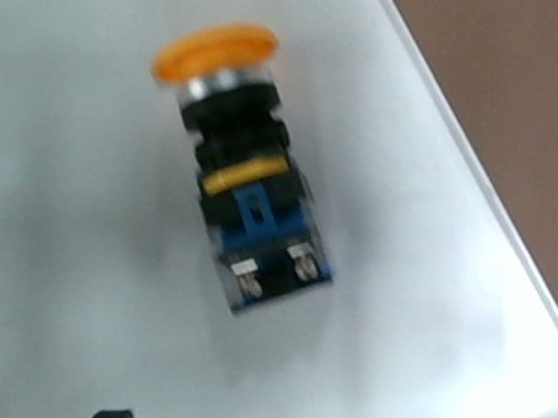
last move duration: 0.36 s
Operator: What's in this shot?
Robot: A slightly blurry view of a push-button switch with an orange mushroom head and a black and blue body, lying on a pale surface with a brown area at one corner.
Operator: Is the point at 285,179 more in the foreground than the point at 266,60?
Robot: yep
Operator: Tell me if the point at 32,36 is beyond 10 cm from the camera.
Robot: yep
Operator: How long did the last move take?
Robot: The last move took 0.36 s.
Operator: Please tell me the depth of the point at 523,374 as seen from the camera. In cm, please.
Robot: 23.3 cm
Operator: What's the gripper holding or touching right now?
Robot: Nothing that can be seen.
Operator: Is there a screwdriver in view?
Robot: No, there's no screwdriver in view.
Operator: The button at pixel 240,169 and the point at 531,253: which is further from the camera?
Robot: the point at 531,253
